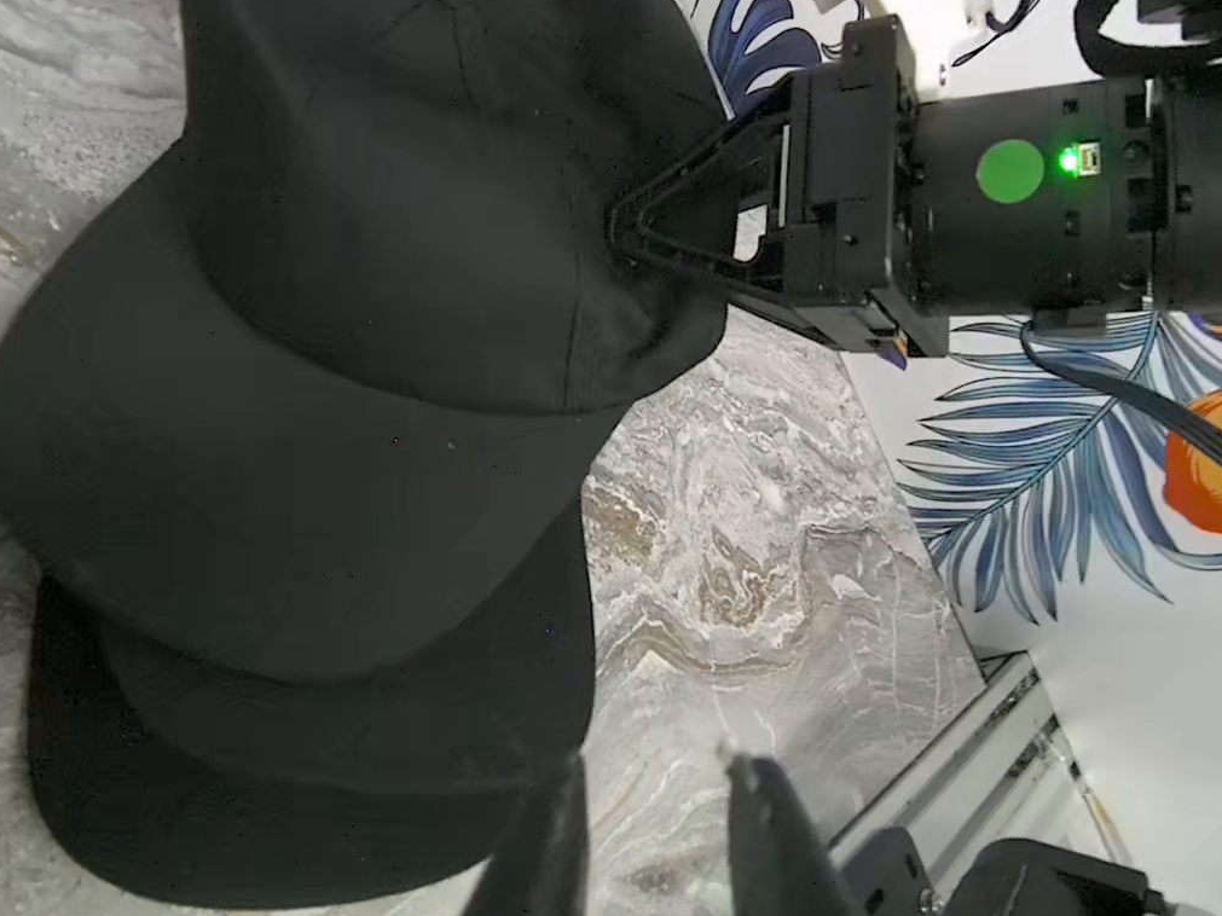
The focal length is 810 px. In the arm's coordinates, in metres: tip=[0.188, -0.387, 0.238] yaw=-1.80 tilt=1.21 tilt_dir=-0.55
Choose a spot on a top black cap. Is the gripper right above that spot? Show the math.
Top black cap: pixel (334, 231)
Where the gripper would land: (170, 907)
Gap right in the picture ≈ -0.034 m (measured parallel to the ground, though from here the point appears right of the landing spot)
Gap up in the picture ≈ 0.136 m
Picture right, in the arm's axes = (cos(yaw), sin(yaw)) = (cos(-1.80), sin(-1.80)) = (-0.227, -0.974)
Picture up, in the arm's axes = (-sin(yaw), cos(yaw)) = (0.974, -0.227)
Move = gap right * picture right + gap up * picture up = -0.034 * (-0.227, -0.974) + 0.136 * (0.974, -0.227) = (0.140, 0.002) m
Goal = tip + move = (0.188, -0.387) + (0.140, 0.002) = (0.328, -0.385) m
Length of the move = sqrt(0.140^2 + 0.002^2) = 0.140 m
Lined up (within 0.02 m)? 0.140 >= 0.02, so no
